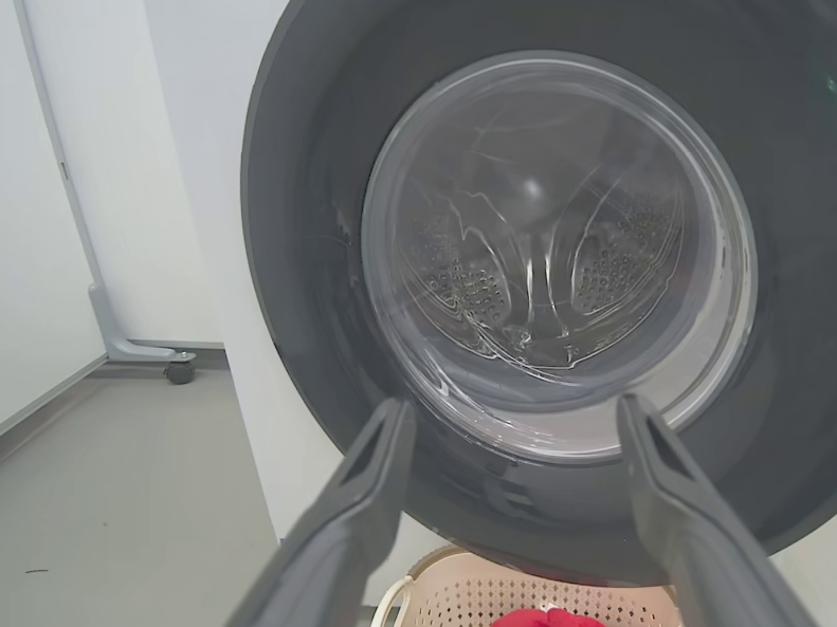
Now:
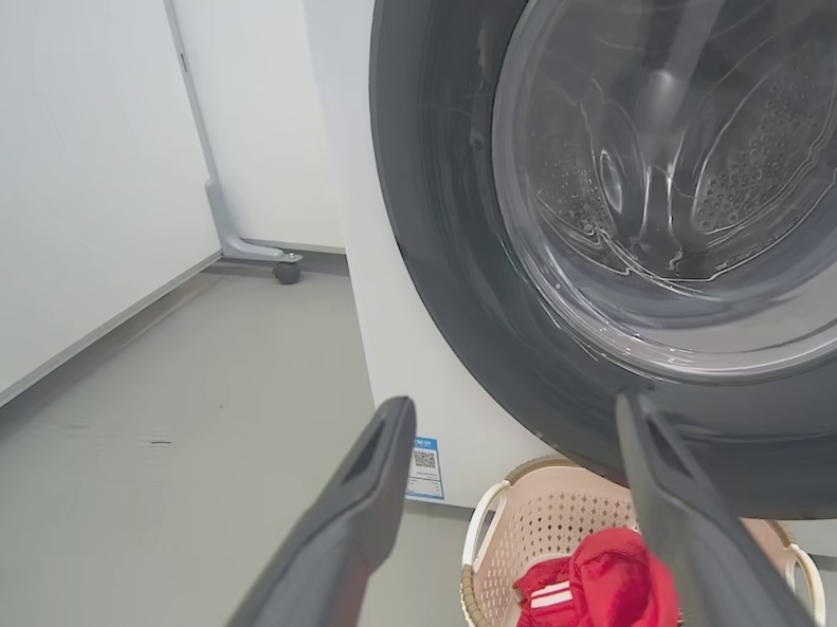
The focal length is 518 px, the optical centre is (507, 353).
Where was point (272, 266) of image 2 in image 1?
[163, 367]
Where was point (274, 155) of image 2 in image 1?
[163, 256]
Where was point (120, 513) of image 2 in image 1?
out of view
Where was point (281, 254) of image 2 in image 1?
[173, 353]
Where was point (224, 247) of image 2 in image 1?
[110, 351]
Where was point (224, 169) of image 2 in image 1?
[110, 272]
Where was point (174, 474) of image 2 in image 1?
[52, 608]
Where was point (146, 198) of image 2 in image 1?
[21, 307]
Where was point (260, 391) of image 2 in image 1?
[151, 504]
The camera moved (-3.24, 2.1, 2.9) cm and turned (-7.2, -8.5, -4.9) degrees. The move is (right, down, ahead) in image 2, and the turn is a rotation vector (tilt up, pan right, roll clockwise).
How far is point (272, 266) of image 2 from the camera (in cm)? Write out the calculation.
Same point in image 1: (163, 367)
Lens distortion: small
Corrected for the turn = (163, 367) rotated by (7.2, 8.5, 4.9) degrees = (265, 279)
Parallax in y = 279 − 266 = 13 px
Pixels from centre = 279 − 353 = -74 px
Depth = (focal length × move down − pixels from centre × move ahead) / parallax = (518 × 2.1 − (-74) × 2.9) / 13 = (1087.8 − (-214.6)) / 13 = 1302.4 / 13 = 100.2 cm
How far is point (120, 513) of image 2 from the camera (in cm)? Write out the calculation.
Same point in image 1: out of view, so can't triangulate
Depth by eye ≈ 55.5 cm
